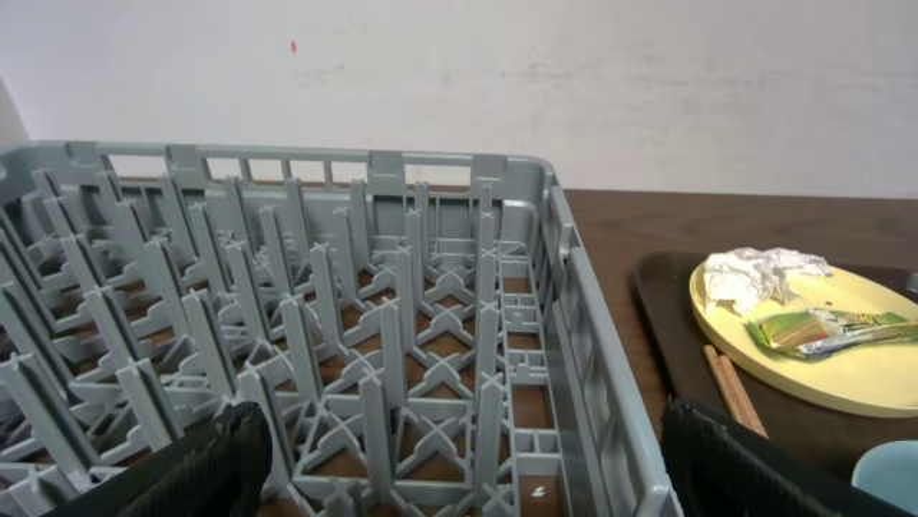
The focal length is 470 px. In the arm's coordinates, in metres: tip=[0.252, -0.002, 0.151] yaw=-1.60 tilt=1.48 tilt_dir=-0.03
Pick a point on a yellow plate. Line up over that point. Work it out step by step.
Yellow plate: pixel (862, 382)
Spot straight below the gripper: below the picture
Offset right in the picture ≈ 0.288 m
Offset up in the picture ≈ 0.168 m
Picture right, in the arm's axes = (cos(yaw), sin(yaw)) = (cos(-1.60), sin(-1.60)) = (-0.029, -1.000)
Picture up, in the arm's axes = (-sin(yaw), cos(yaw)) = (1.000, -0.029)
Move = offset right × picture right + offset up × picture up = 0.288 × (-0.029, -1.000) + 0.168 × (1.000, -0.029) = (0.160, -0.293) m
New position = tip + move = (0.252, -0.002) + (0.160, -0.293) = (0.412, -0.295) m
Distance to move = √(0.160² + (-0.293)²) = 0.334 m
Lined up to begin with (within 0.02 m)? 0.334 ≥ 0.02, so no
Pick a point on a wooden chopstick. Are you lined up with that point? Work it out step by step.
Wooden chopstick: pixel (735, 395)
Spot straight below the gripper: below the picture
Offset right in the picture ≈ 0.189 m
Offset up in the picture ≈ 0.153 m
Picture right, in the arm's axes = (cos(yaw), sin(yaw)) = (cos(-1.60), sin(-1.60)) = (-0.029, -1.000)
Picture up, in the arm's axes = (-sin(yaw), cos(yaw)) = (1.000, -0.029)
Move = offset right × picture right + offset up × picture up = 0.189 × (-0.029, -1.000) + 0.153 × (1.000, -0.029) = (0.148, -0.193) m
New position = tip + move = (0.252, -0.002) + (0.148, -0.193) = (0.400, -0.195) m
Distance to move = √(0.148² + (-0.193)²) = 0.243 m
Lined up (within 0.02 m)? 0.243 ≥ 0.02, so no
